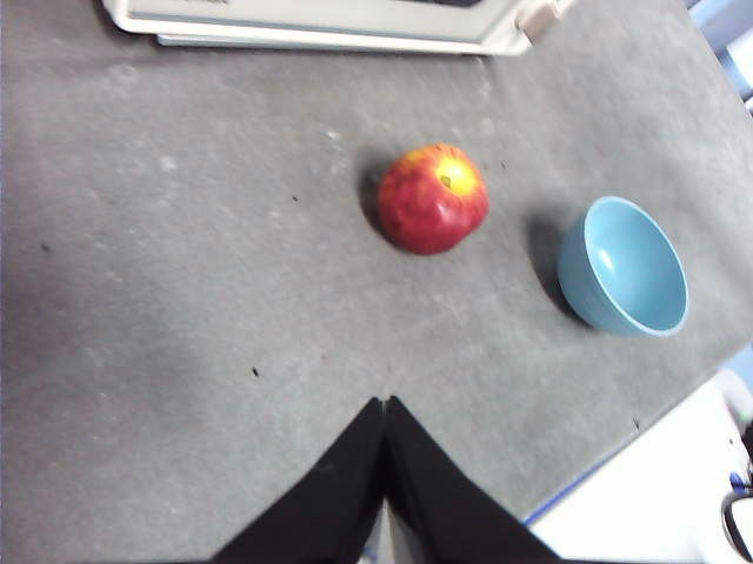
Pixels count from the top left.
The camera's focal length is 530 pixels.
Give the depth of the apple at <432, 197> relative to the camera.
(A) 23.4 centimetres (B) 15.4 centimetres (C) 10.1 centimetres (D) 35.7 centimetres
D
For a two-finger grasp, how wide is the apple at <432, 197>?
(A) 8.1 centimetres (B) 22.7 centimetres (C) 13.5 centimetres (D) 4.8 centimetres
A
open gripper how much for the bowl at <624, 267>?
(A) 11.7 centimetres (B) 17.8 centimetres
A
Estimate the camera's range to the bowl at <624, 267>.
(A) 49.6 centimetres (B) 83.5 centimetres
A
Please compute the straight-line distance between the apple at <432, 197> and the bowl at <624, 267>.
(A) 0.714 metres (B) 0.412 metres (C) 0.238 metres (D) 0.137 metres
C
